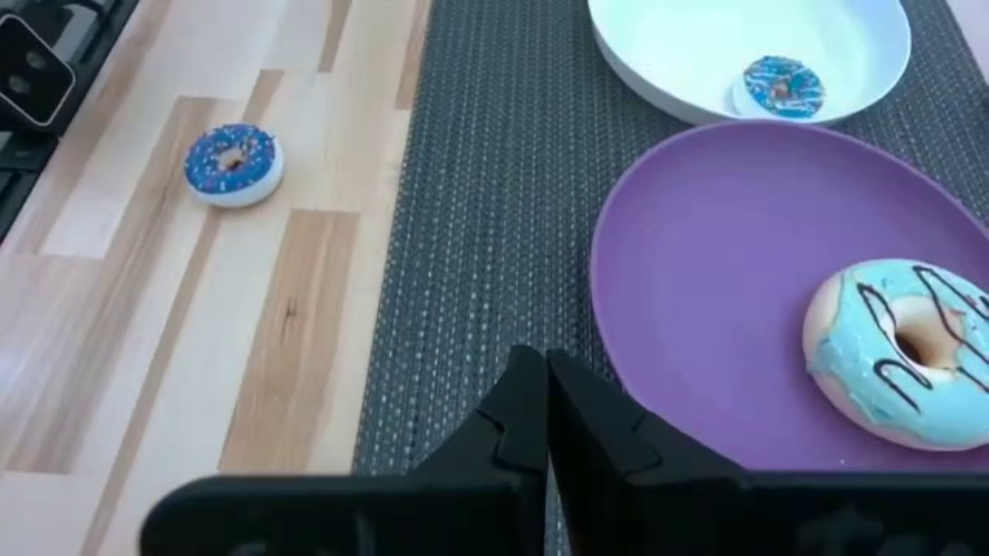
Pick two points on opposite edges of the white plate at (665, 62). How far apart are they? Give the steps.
Physical size ≈ 17.4 cm
Opposite edges: (608, 62), (907, 62)
Apparent size = 907 − 608 = 299 px
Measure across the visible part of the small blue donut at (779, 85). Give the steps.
Physical size ≈ 4.5 cm
Opposite edges: (751, 64), (817, 109)
Apparent size = √((817 − 751)² + (109 − 64)²) = 80 px
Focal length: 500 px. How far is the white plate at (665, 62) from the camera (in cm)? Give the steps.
Depth = focal length × physical size / apparent size = 500 × 17.4 / 299 = 29.1 cm
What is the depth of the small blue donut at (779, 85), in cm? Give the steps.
Depth = focal length × physical size / apparent size = 500 × 4.5 / 80 = 28.1 cm
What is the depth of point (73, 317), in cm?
23.7
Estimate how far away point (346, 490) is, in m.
0.035
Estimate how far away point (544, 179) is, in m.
0.277
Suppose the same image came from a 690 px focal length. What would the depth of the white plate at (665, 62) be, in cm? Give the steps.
Depth = focal length × physical size / apparent size = 690 × 17.4 / 299 = 40.2 cm
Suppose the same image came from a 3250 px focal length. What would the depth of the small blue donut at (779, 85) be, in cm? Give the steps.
Depth = focal length × physical size / apparent size = 3250 × 4.5 / 80 = 182.8 cm
